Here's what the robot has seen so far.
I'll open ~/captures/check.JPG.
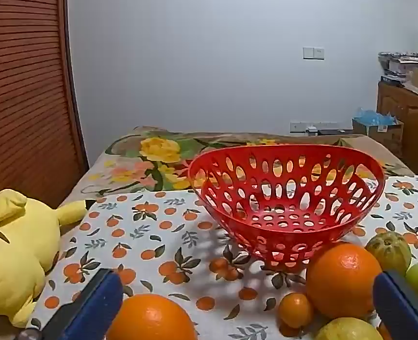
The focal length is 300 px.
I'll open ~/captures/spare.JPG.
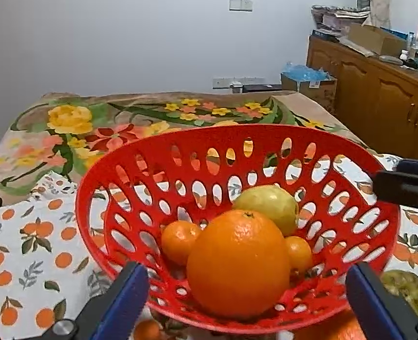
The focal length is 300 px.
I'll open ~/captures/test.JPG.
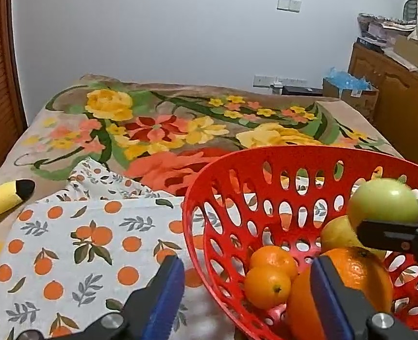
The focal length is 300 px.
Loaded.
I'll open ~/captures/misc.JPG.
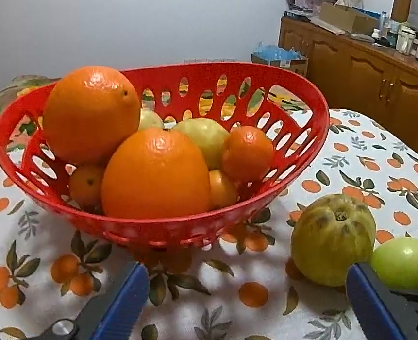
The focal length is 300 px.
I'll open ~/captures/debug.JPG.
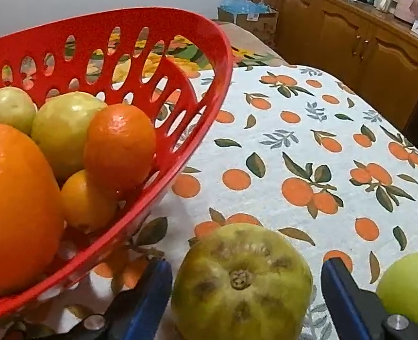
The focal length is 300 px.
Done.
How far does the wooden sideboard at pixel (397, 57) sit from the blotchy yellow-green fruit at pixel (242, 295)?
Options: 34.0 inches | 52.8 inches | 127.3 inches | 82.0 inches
52.8 inches
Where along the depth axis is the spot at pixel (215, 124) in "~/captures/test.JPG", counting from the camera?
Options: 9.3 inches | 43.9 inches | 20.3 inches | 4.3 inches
43.9 inches
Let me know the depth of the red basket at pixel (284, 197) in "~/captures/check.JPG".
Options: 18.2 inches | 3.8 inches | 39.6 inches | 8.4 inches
18.2 inches
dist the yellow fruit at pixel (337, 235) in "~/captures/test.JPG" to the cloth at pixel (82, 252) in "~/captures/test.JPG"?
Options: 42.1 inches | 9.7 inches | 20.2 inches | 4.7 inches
9.7 inches
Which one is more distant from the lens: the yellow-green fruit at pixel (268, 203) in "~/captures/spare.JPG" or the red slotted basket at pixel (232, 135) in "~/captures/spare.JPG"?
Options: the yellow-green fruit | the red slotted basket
the red slotted basket
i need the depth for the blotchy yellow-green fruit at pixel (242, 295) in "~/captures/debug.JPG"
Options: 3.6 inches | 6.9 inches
3.6 inches
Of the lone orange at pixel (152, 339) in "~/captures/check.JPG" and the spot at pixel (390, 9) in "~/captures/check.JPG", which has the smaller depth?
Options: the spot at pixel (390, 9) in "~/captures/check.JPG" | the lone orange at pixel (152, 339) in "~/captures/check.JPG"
the lone orange at pixel (152, 339) in "~/captures/check.JPG"
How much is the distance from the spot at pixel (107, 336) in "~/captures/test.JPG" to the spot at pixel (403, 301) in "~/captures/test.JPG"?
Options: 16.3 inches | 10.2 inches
10.2 inches
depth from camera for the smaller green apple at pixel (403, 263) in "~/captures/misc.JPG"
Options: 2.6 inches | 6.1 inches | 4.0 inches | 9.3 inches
6.1 inches
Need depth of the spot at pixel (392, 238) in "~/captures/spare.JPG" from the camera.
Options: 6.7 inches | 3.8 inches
6.7 inches
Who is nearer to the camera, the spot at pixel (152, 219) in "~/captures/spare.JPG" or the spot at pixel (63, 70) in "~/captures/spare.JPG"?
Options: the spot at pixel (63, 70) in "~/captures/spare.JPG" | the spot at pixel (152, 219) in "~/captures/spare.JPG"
the spot at pixel (152, 219) in "~/captures/spare.JPG"
